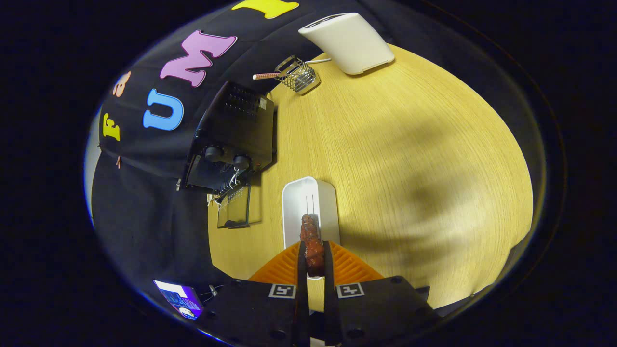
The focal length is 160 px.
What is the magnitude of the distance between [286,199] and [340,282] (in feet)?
0.57

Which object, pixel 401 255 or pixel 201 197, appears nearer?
pixel 401 255

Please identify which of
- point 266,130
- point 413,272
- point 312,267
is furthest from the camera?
point 266,130

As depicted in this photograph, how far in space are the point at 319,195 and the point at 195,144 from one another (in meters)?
0.26

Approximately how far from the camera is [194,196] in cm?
94.4

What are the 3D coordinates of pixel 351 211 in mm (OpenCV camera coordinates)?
(55, 52, 218)

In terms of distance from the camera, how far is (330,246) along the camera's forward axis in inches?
5.02

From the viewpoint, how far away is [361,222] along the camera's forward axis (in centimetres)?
20.4

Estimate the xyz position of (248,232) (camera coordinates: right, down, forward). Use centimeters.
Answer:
(-17.9, 16.7, 39.0)

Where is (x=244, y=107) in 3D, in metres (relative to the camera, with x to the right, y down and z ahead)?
(-0.166, -0.200, 0.317)

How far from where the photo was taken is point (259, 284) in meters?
0.06

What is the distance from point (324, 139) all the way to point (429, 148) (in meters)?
0.18

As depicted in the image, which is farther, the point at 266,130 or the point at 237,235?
the point at 237,235

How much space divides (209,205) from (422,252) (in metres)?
0.91

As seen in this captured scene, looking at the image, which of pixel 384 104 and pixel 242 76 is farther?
pixel 242 76

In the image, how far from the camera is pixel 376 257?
0.18 m

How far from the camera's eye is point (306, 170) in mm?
292

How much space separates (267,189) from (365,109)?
0.944ft

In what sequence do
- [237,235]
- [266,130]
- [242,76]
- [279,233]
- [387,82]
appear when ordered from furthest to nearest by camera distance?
[242,76]
[237,235]
[266,130]
[279,233]
[387,82]

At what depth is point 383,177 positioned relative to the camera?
19.8 centimetres

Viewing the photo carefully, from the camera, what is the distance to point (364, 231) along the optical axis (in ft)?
0.65

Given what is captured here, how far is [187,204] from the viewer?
89.1 centimetres

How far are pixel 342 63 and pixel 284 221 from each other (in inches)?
13.81
